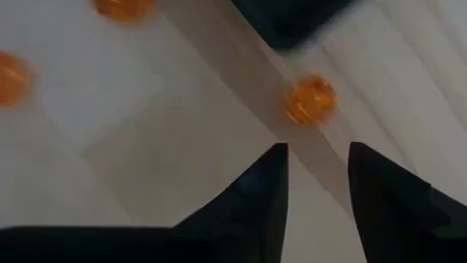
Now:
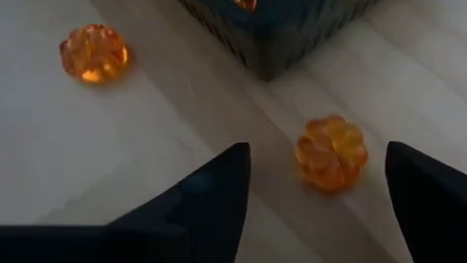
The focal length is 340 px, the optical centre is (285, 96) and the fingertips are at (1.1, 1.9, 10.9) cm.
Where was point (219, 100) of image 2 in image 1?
[232, 46]
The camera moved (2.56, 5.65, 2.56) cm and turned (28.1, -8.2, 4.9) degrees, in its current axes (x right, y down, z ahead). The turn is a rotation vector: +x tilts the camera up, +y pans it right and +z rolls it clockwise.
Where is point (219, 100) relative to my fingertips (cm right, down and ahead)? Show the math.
In image 1: (232, 46)
Lens distortion: small
With the camera's turn undone = (232, 46) rotated by (-28.1, 8.2, -4.9) degrees = (284, 221)
Parallax in y = 221 - 100 = 121 px
Pixels from centre = 221 - 96 = 125 px
Depth = (focal length · move down - pixels from centre · move ahead) / parallax = (340 · 5.65 - 125 · 2.56) / 121 = (1921 - 320) / 121 = 1601 / 121 = 13.2 cm
Right of the camera = (x - centre x) · depth / focal length = (219 - 285) · 13.2 / 340 = -2.6 cm
Down from the camera = (y - centre y) · depth / focal length = (100 - 96) · 13.2 / 340 = 0.2 cm
Offset = (right, down, depth) - fingertips = (-2.6, 0.2, 13.2) - (1.1, 1.9, 10.9) = (-3.7, -1.7, 2.3) cm
Between the fingers? no
